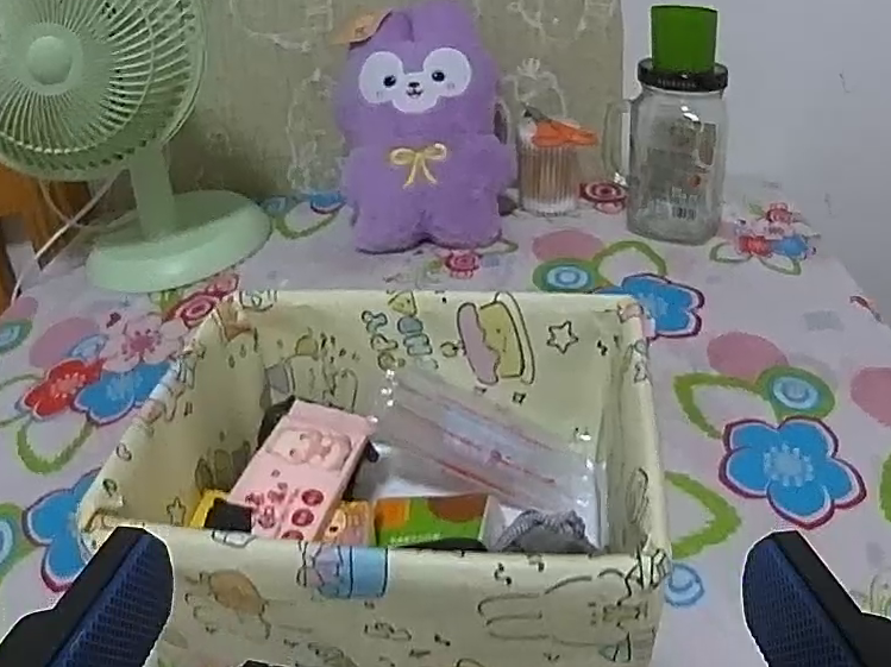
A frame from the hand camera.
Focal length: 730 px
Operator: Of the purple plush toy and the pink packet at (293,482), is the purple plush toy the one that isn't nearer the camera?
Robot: yes
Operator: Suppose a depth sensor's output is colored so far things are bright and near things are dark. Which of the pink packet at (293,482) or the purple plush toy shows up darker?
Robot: the pink packet
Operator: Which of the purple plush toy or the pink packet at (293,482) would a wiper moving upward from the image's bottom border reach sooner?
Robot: the pink packet
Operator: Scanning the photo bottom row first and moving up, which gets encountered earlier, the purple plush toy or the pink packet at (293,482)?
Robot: the pink packet
